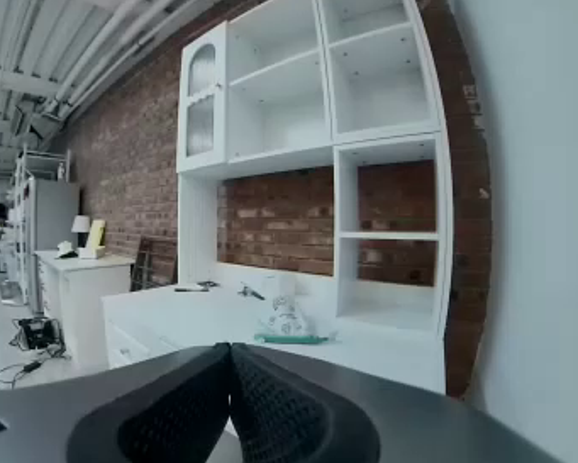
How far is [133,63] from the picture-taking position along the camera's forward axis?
1868 millimetres

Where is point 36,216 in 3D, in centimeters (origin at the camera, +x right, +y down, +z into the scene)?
(-260.9, -14.7, 188.5)

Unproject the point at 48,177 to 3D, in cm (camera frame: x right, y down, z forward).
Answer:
(-297.5, -68.7, 230.3)

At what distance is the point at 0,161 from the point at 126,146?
357.4cm

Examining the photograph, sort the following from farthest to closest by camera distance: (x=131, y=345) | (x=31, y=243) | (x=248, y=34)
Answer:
(x=31, y=243)
(x=248, y=34)
(x=131, y=345)

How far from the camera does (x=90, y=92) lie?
2.064 m

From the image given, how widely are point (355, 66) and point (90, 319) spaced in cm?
206.1

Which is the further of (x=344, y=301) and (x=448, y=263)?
(x=344, y=301)

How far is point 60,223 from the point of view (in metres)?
2.120

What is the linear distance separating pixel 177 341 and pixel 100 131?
2736 mm

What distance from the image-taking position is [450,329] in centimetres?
86.9

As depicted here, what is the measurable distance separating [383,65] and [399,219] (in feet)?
1.806

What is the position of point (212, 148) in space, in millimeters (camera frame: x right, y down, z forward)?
(-295, -332, 954)

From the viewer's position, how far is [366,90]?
2.956 ft

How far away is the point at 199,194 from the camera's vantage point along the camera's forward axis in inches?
45.72

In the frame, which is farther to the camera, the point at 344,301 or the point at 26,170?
the point at 26,170

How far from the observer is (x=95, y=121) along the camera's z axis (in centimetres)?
226.1

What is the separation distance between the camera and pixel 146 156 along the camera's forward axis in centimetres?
171.2

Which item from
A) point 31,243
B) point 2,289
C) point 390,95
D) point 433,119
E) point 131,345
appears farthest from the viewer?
point 2,289

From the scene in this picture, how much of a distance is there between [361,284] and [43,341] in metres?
2.381

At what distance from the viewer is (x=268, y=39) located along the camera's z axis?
3.361 ft

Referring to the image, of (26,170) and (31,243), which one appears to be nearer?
(31,243)

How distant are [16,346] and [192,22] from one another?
2.938 metres
